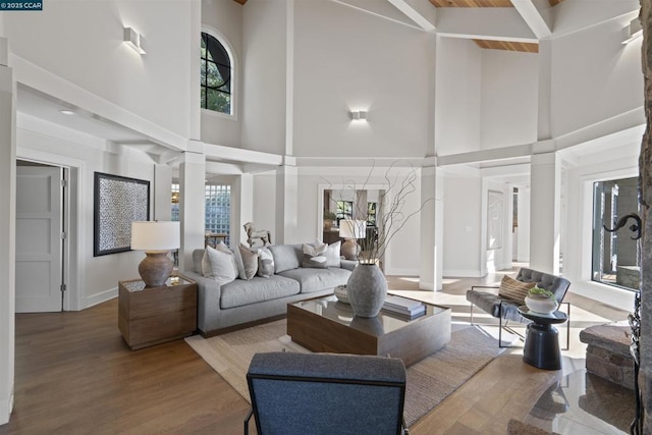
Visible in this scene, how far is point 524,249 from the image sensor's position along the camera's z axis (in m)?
9.11

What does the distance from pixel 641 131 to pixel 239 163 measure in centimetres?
625

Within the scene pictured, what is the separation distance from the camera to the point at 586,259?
563 cm

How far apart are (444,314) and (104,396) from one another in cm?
298

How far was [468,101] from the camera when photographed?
6715mm

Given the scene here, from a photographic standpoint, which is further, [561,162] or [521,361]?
[561,162]

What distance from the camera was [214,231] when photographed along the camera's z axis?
8750 mm

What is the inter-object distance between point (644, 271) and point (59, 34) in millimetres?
4253

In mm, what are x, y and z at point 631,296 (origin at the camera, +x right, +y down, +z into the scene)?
(4441, 1157, 4688)

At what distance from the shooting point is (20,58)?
246cm

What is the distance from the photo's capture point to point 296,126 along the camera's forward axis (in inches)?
251

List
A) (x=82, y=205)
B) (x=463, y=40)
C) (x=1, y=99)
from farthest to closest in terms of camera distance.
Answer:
(x=463, y=40) > (x=82, y=205) > (x=1, y=99)

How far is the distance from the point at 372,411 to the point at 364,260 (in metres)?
1.94

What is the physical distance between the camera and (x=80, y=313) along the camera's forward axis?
14.0 ft

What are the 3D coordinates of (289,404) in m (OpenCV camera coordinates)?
(-0.14, 0.74, 1.27)

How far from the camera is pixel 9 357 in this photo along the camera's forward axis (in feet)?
7.17

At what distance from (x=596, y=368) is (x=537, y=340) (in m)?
0.44

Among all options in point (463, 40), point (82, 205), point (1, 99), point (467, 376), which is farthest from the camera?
point (463, 40)

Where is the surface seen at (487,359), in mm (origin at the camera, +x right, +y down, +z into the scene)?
(1562, 1370, 3115)

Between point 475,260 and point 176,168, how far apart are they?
679 cm

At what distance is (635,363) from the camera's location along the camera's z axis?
3.76ft

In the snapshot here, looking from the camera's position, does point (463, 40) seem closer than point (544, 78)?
No

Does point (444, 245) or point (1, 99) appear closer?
point (1, 99)
